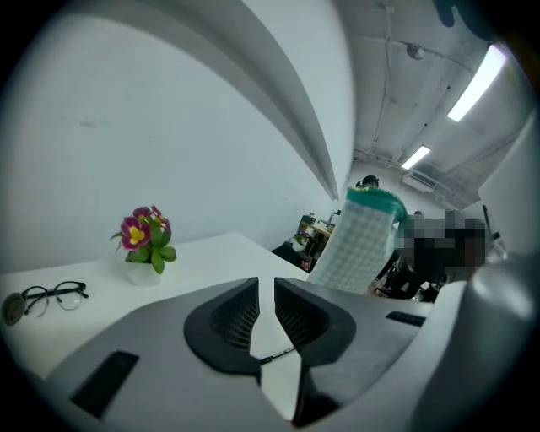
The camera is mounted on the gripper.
camera to the spot at (x=330, y=148) longer than camera to the spot at (x=216, y=254)? Answer yes or no.

yes

Estimate the distance between the camera and the spot at (x=369, y=132).

approx. 231.6 centimeters

What's the depth of the spot at (x=265, y=332) in this frame?

approx. 20.8 centimeters

i need the depth for the spot at (x=243, y=189)

approx. 62.1 centimeters

what depth is the spot at (x=301, y=188) at

approx. 125.7 centimeters

